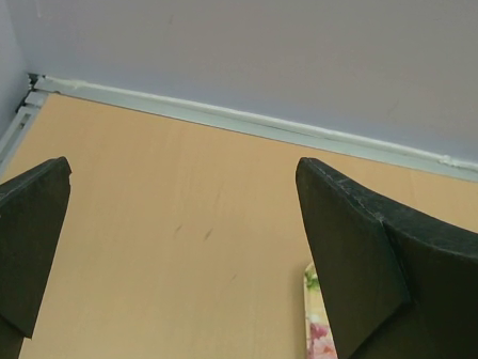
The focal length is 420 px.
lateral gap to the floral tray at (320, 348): 12 cm right
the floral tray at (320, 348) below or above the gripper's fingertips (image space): below
